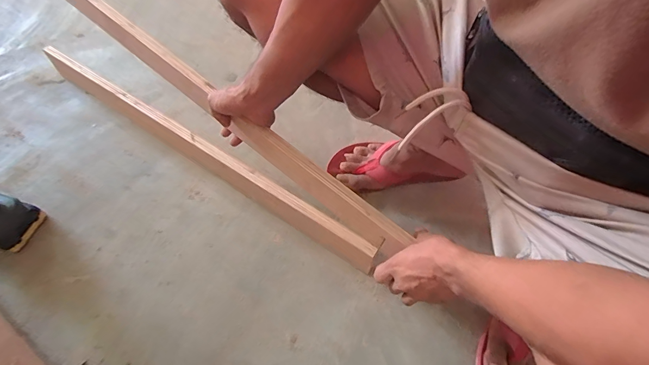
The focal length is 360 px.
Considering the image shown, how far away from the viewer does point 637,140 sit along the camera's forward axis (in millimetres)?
214

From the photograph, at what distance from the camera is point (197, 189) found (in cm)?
66.7

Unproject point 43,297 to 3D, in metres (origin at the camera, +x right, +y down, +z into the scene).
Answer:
(-0.440, 0.180, 0.557)

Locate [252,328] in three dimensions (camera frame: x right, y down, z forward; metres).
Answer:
(-0.108, 0.220, 0.536)

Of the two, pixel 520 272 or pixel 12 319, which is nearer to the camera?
pixel 520 272

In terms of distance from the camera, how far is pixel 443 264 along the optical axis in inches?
14.82

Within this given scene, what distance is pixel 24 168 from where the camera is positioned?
2.250ft

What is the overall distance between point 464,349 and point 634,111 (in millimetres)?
438

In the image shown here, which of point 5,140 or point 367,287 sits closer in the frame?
point 367,287

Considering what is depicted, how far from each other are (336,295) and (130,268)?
34.1 cm

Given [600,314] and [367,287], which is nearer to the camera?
[600,314]

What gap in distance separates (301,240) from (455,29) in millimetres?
396

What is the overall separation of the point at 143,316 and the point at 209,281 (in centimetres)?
10.7

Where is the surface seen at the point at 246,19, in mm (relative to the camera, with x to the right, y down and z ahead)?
(-98, -204, 447)

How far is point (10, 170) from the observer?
0.682 m

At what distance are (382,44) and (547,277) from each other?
298mm

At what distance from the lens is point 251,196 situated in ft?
2.163

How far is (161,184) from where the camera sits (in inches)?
26.42

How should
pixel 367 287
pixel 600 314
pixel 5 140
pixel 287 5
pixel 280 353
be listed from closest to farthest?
1. pixel 600 314
2. pixel 287 5
3. pixel 280 353
4. pixel 367 287
5. pixel 5 140

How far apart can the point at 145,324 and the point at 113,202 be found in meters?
0.238

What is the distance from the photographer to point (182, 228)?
0.624 meters

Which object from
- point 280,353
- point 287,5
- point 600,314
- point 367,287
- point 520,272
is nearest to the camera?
point 600,314

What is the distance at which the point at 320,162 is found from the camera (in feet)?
2.339
